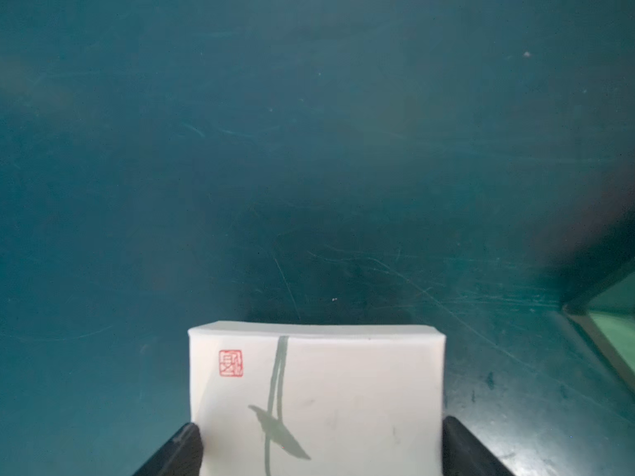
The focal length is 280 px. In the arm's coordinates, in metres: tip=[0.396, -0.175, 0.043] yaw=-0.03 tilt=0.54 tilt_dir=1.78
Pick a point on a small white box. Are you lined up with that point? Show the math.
Small white box: pixel (356, 386)
Going straight down, the gripper lands at: (320, 418)
Offset right in the picture ≈ 0.013 m
Offset up in the picture ≈ 0.014 m
Picture right, in the arm's axes = (cos(yaw), sin(yaw)) = (cos(-0.03), sin(-0.03)) = (1.000, -0.030)
Picture up, in the arm's axes = (-sin(yaw), cos(yaw)) = (0.030, 1.000)
Move = offset right × picture right + offset up × picture up = 0.013 × (1.000, -0.030) + 0.014 × (0.030, 1.000) = (0.013, 0.014) m
Target = tip + move = (0.396, -0.175) + (0.013, 0.014) = (0.409, -0.161) m
Length of the move = √(0.013² + 0.014²) = 0.019 m
Lined up (within 0.02 m)? 0.019 < 0.02, so yes
